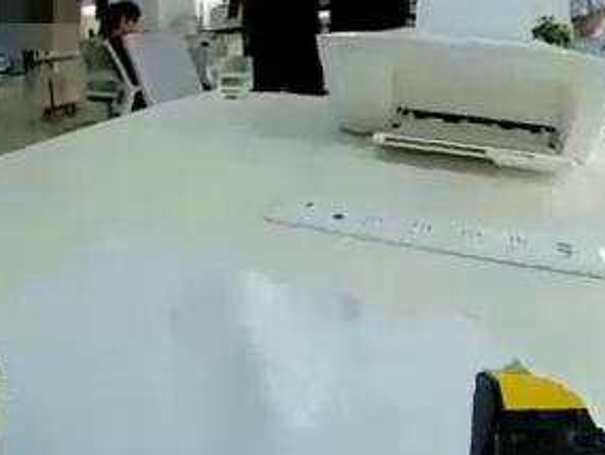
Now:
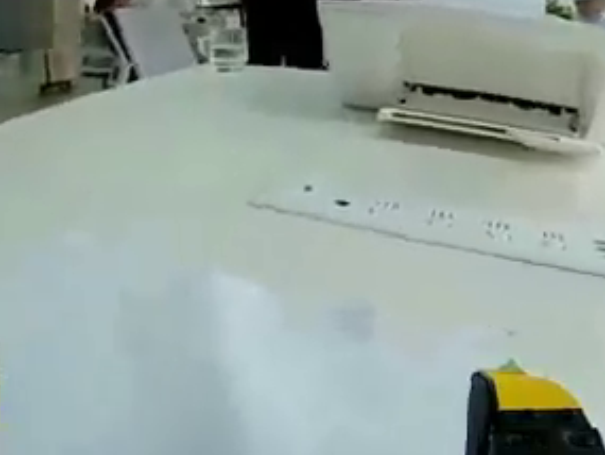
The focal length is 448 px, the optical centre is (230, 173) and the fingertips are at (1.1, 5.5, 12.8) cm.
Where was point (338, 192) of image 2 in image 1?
[336, 207]
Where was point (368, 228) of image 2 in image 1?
[363, 238]
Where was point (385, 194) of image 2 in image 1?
[379, 209]
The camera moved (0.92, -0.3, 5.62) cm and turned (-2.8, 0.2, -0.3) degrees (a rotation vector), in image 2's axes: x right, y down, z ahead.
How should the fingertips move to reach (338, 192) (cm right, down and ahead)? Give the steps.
Same point in image 1: (336, 207)
Lens distortion: small
Without the rotation = (336, 207) rotated by (2.8, -0.2, 0.3) degrees = (334, 186)
Shift in y = 186 - 192 = -6 px, too small to triangulate
Estimated depth ≈ 33.7 cm
Right of the camera ≈ 8.3 cm
Down from the camera ≈ 1.4 cm
Offset = (right, down, depth) - fingertips = (8.3, 1.4, 33.7) - (1.1, 5.5, 12.8) = (7.2, -4.1, 20.9) cm
Between the fingers? no
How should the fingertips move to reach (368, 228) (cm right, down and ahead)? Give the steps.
Same point in image 1: (363, 238)
Lens distortion: too large to triangulate
Estimated depth ≈ 28.4 cm
Right of the camera ≈ 9.0 cm
Down from the camera ≈ 3.6 cm
Offset = (right, down, depth) - fingertips = (9.0, 3.6, 28.4) - (1.1, 5.5, 12.8) = (7.9, -1.9, 15.6) cm
Between the fingers? no
